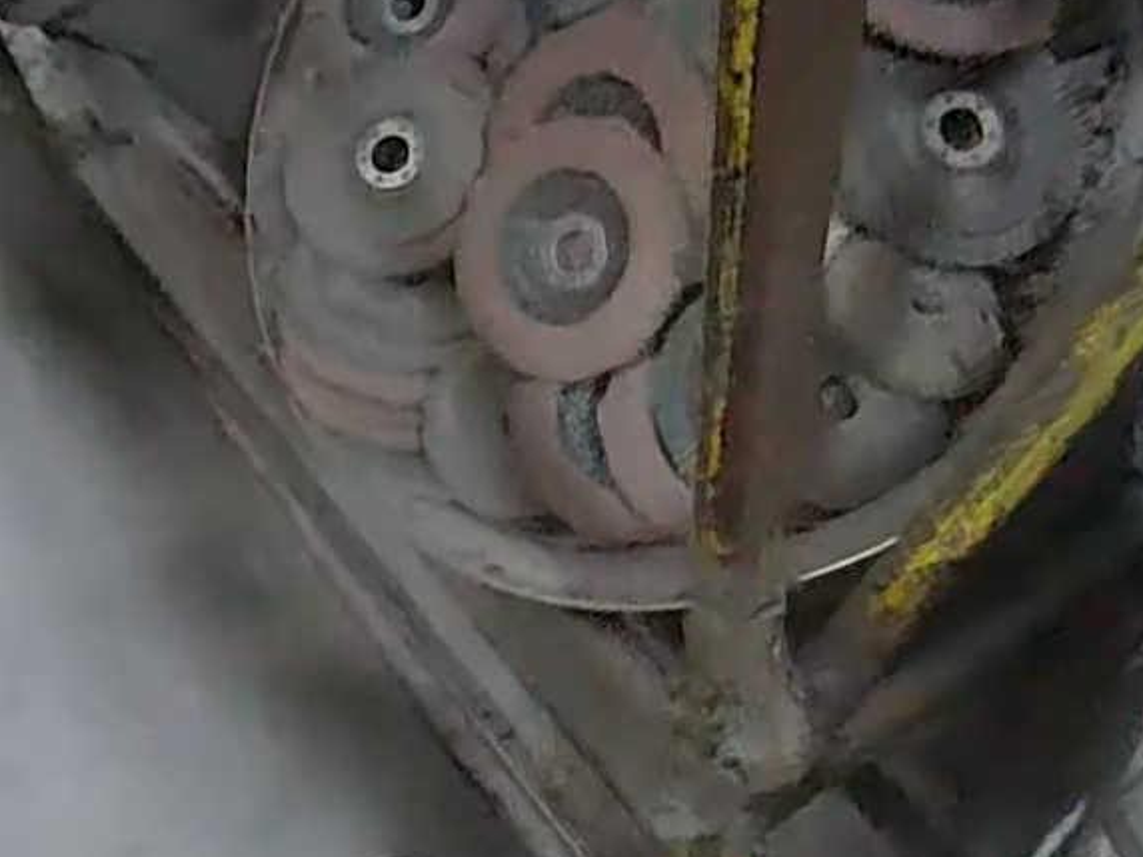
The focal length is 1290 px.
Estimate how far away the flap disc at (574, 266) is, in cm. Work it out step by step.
Edge pixels: (574, 116), (574, 383)
Actual size ≈ 10.3 cm
Size in pixels = 383 - 116 = 267 px
Depth = focal length · actual size / size in pixels = 1290 · 10.3 / 267 = 49.8 cm
